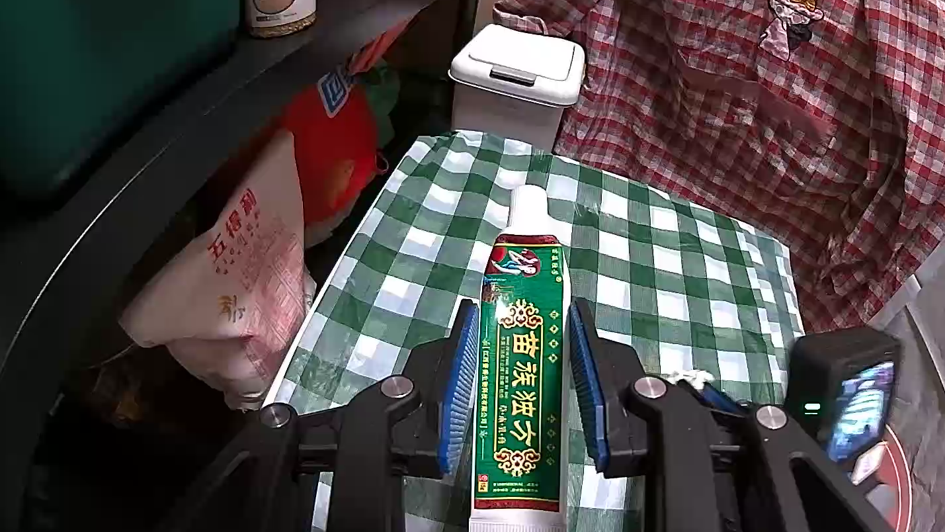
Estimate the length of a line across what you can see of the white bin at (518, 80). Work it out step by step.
Physical span ≈ 18.8 cm
Opposite edges: (450, 70), (576, 99)
Span in pixels = √((576 − 450)² + (99 − 70)²) = 129 px
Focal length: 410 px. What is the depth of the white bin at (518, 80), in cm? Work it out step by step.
Distance from the camera = focal length × physical span / span in pixels = 410 × 18.8 / 129 = 59.8 cm
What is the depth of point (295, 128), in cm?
39.8
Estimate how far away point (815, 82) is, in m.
0.52
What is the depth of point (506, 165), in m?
0.44
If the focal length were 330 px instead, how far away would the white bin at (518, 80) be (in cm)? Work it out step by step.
Distance from the camera = focal length × physical span / span in pixels = 330 × 18.8 / 129 = 48.1 cm
